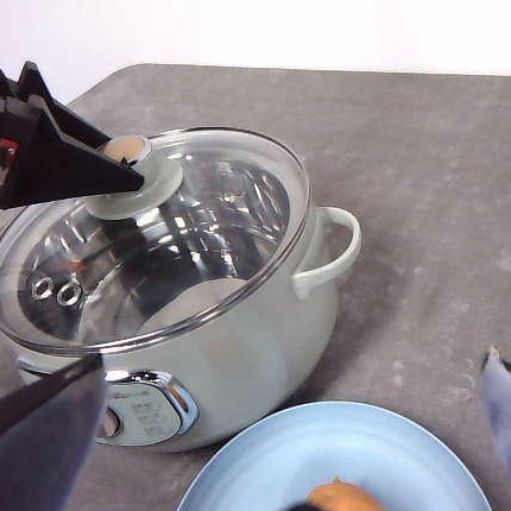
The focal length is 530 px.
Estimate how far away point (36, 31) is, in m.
0.96
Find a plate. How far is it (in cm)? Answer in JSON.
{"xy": [292, 452], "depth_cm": 37.5}
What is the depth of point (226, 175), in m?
0.45
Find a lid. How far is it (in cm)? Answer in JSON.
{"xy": [79, 282], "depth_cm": 43.6}
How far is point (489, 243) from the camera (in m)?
0.49
